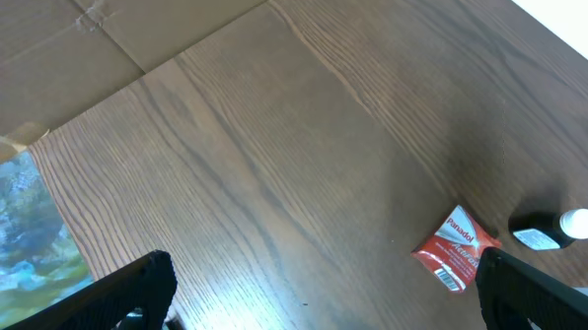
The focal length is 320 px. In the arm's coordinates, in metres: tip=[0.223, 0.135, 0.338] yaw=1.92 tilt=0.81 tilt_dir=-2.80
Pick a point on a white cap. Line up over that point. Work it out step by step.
White cap: pixel (579, 221)
Going straight down, the gripper lands at: (313, 269)
Offset right in the image ≈ 0.280 m
Offset up in the image ≈ 0.049 m
Image right, in the arm's axes = (cos(yaw), sin(yaw)) = (cos(1.92), sin(1.92)) = (-0.342, 0.940)
Image up, in the arm's axes = (-sin(yaw), cos(yaw)) = (-0.940, -0.342)
Move = offset right × image right + offset up × image up = 0.280 × (-0.342, 0.940) + 0.049 × (-0.940, -0.342) = (-0.142, 0.246) m
Target = tip + move = (0.223, 0.135) + (-0.142, 0.246) = (0.081, 0.381) m
Distance to move = √((-0.142)² + 0.246²) = 0.284 m
Already lined up (within 0.02 m)? 0.284 ≥ 0.02, so no
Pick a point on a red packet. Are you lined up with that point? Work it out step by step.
Red packet: pixel (450, 252)
Going straight down, the gripper lands at: (313, 269)
Offset right in the image ≈ 0.170 m
Offset up in the image ≈ 0.021 m
Image right, in the arm's axes = (cos(yaw), sin(yaw)) = (cos(1.92), sin(1.92)) = (-0.342, 0.940)
Image up, in the arm's axes = (-sin(yaw), cos(yaw)) = (-0.940, -0.342)
Move = offset right × image right + offset up × image up = 0.170 × (-0.342, 0.940) + 0.021 × (-0.940, -0.342) = (-0.078, 0.153) m
Target = tip + move = (0.223, 0.135) + (-0.078, 0.153) = (0.145, 0.288) m
Distance to move = √((-0.078)² + 0.153²) = 0.172 m
Lined up (within 0.02 m)? 0.172 ≥ 0.02, so no
